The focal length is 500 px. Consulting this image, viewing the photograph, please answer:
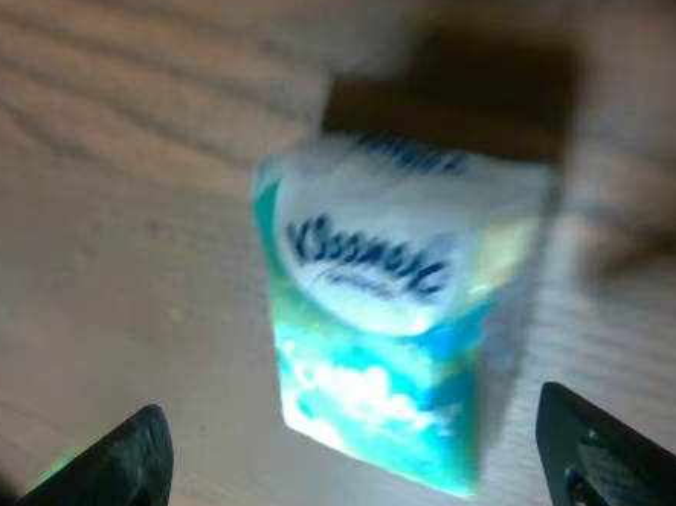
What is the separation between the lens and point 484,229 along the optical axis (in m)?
0.074

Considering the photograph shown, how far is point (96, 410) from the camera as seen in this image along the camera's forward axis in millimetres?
242

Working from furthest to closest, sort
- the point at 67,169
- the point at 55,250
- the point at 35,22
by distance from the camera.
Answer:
the point at 55,250 → the point at 67,169 → the point at 35,22

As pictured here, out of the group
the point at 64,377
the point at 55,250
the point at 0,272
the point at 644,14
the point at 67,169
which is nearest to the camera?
the point at 644,14

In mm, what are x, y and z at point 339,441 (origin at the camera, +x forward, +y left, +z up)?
(114, 0, -44)

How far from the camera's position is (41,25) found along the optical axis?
0.126 meters

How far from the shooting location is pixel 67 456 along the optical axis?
0.297 meters

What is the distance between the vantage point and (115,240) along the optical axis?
16.2cm

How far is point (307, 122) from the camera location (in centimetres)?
11.0

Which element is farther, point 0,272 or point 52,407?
point 52,407

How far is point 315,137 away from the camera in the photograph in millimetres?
111

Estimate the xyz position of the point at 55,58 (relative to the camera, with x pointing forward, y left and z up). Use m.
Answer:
(0.131, 0.075, 0.052)

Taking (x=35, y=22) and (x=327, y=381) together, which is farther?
(x=35, y=22)

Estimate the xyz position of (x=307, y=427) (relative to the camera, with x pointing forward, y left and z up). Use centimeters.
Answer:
(12.0, 0.7, -4.3)

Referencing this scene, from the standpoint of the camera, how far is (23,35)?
0.131 m

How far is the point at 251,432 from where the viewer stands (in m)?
0.192

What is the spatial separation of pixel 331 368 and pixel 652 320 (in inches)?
2.63

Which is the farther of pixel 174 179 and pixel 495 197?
pixel 174 179

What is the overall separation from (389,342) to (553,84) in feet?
0.176

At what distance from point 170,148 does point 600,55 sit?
0.330ft

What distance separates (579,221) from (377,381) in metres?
0.050

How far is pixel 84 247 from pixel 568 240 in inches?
6.00

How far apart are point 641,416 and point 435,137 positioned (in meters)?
0.082
